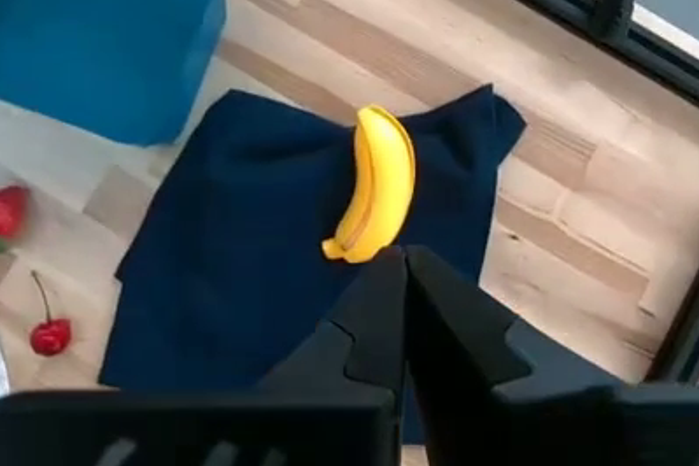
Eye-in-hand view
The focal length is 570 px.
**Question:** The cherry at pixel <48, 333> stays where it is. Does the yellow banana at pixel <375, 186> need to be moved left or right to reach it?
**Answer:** left

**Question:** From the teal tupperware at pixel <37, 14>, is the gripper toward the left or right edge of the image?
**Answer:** right

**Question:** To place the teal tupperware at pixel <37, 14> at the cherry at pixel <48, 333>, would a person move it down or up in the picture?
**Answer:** down

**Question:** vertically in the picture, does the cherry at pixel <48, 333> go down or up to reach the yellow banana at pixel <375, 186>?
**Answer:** up

